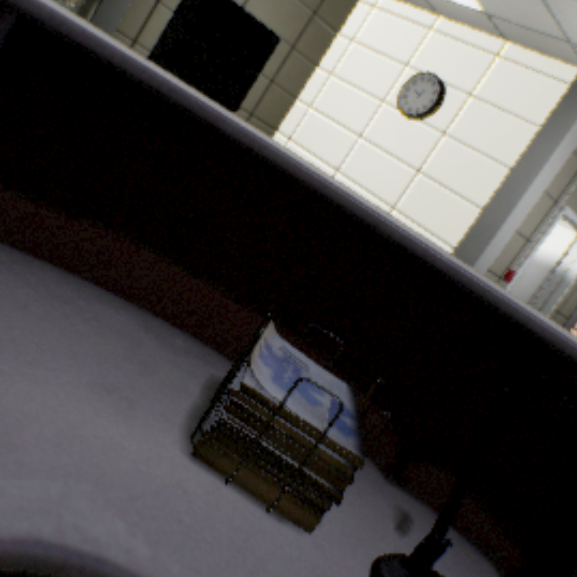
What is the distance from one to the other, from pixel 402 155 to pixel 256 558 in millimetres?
7458

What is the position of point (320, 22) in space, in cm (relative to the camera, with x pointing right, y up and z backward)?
(40, 346, -868)

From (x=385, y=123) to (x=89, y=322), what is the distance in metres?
7.47

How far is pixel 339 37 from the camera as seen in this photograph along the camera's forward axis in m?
8.93

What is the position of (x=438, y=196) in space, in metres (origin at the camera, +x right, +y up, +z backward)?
(1.63, 1.04, -7.56)

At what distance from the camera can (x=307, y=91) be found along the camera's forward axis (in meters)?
9.07

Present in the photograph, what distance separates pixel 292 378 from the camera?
1.08 metres

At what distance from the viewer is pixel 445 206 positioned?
7488mm

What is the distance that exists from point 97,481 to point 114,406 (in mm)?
184

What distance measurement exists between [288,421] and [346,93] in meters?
8.18

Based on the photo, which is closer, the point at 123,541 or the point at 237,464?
the point at 123,541

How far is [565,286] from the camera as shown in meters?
8.95

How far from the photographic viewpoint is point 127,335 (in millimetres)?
1225

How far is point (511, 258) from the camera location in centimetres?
760

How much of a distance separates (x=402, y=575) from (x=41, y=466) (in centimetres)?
54

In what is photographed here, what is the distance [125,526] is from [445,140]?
740cm

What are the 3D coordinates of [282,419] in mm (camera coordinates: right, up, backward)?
(-11, -177, -962)

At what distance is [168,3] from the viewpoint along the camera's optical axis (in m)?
7.27

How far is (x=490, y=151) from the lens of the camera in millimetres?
7303
